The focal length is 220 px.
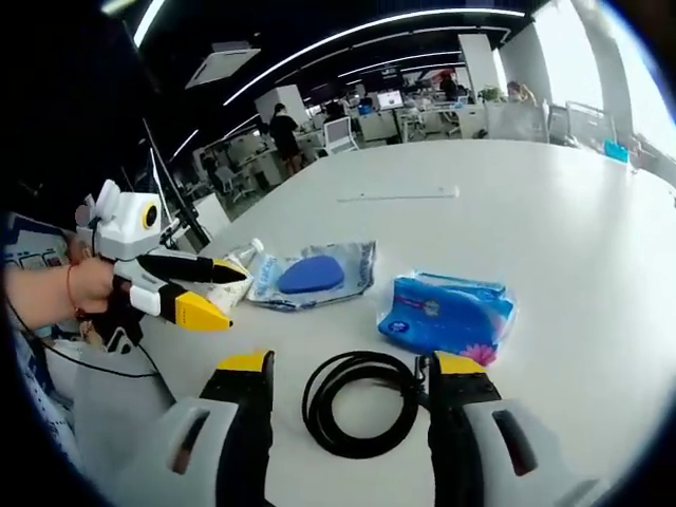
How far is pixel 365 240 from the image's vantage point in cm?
39.3

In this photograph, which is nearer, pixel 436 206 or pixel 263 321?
pixel 263 321

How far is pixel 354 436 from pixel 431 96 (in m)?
5.836

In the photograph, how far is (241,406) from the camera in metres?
0.062

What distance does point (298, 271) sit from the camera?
36.1 cm

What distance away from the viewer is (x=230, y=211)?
3885 millimetres

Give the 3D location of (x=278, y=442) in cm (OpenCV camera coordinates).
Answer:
(-7.1, 18.9, 16.0)

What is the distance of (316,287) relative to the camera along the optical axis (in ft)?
1.052

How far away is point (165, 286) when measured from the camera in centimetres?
14.4

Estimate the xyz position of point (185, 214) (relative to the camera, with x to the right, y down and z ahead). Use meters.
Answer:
(-0.598, -0.155, 0.648)

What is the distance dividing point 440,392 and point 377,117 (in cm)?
496.1

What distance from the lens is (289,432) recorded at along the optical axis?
0.168 meters

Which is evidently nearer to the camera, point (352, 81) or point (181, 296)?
point (181, 296)

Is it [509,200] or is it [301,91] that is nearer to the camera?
[509,200]

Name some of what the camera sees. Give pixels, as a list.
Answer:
- black cable coil [362,401]

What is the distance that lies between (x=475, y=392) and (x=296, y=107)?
5841 mm

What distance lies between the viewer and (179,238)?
61.21 inches

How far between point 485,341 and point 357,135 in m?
5.183
